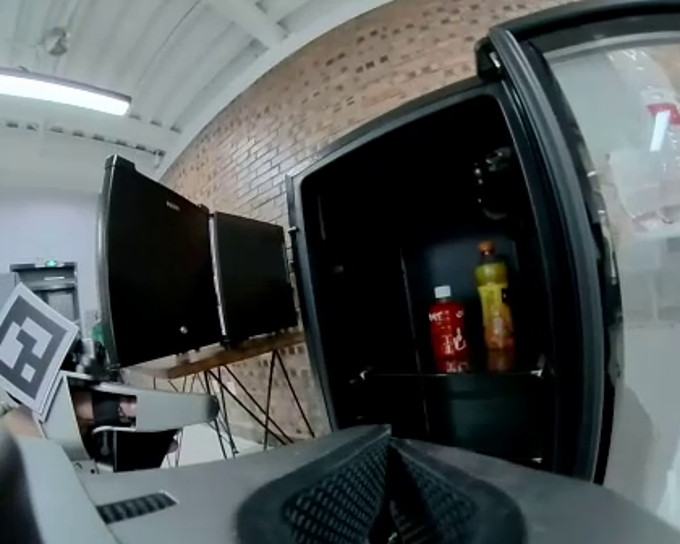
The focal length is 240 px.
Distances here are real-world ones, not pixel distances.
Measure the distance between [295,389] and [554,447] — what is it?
1.257 meters

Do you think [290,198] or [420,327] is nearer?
[290,198]

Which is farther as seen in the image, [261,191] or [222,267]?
[261,191]

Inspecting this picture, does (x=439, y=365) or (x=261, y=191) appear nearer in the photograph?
(x=439, y=365)

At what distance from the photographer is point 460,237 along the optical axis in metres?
0.538

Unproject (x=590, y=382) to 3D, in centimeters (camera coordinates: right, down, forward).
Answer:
(18.3, 7.7, 10.9)

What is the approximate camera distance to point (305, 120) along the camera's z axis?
1.240 metres

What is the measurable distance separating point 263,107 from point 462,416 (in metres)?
1.853

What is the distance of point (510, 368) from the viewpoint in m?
0.277

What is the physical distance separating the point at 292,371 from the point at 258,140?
4.390ft

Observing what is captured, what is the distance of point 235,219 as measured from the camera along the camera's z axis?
38.11 inches

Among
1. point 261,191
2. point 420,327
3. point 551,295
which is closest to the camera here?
point 551,295

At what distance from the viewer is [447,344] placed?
41.1cm

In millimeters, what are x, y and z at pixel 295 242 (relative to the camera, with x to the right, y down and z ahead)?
(-75, -51, 423)

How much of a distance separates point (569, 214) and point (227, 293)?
0.923m

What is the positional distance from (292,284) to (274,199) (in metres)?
0.497

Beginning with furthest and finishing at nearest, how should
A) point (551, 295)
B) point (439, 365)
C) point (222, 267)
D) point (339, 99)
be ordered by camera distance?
point (339, 99) > point (222, 267) > point (439, 365) > point (551, 295)

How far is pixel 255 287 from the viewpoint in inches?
37.94

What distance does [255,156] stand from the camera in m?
1.442

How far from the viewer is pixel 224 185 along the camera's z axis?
1.610m

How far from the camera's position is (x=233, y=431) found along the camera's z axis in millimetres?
1582

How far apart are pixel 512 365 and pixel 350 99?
1.283 metres

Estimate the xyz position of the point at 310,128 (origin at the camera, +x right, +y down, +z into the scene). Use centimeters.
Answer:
(-17.3, -72.9, 121.8)
